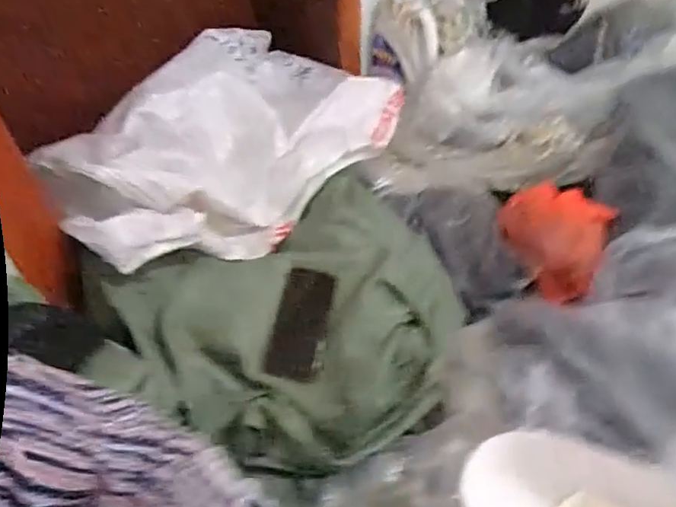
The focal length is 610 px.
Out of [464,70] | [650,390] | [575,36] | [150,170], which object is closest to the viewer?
[650,390]

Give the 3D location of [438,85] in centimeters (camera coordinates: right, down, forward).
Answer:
(23.1, -38.5, 138.8)

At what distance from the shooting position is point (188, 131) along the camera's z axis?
3.272ft

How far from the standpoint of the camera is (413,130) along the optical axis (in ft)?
4.402

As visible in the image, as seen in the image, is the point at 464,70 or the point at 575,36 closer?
the point at 464,70

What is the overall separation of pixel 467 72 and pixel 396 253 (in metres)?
0.595

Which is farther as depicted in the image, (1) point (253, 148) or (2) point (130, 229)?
(1) point (253, 148)

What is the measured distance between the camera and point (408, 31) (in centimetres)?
142.1

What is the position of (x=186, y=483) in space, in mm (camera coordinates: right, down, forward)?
(-91, 138, 363)

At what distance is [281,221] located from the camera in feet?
3.456

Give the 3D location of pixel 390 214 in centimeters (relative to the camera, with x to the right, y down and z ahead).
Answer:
(9.2, -6.9, 106.3)

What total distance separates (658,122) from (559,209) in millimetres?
350

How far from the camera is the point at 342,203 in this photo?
1.028 metres

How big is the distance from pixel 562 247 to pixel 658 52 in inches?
23.33

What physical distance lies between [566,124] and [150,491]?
114.7cm

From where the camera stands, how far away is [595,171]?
4.023ft

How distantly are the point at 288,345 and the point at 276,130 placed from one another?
0.387 metres

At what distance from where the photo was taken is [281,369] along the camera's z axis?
83.2cm

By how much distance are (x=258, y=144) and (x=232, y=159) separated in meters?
0.051

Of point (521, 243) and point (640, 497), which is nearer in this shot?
point (640, 497)

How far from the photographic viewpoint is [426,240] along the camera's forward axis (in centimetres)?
104.8

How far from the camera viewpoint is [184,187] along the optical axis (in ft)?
2.868

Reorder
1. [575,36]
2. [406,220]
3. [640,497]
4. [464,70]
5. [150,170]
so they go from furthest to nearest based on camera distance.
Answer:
[575,36] > [464,70] > [406,220] > [150,170] > [640,497]
